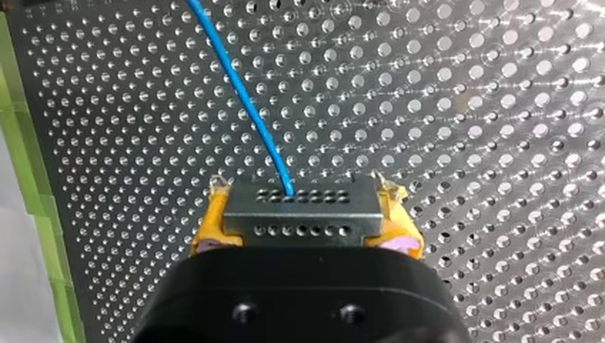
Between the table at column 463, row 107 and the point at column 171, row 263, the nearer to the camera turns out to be the table at column 463, row 107.
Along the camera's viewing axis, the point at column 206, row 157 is 16.3 inches out.
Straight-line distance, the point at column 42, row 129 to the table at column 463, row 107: 17.5 inches.
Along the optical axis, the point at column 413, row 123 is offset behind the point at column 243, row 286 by 9.9 inches.
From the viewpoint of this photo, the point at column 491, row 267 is 13.5 inches away.
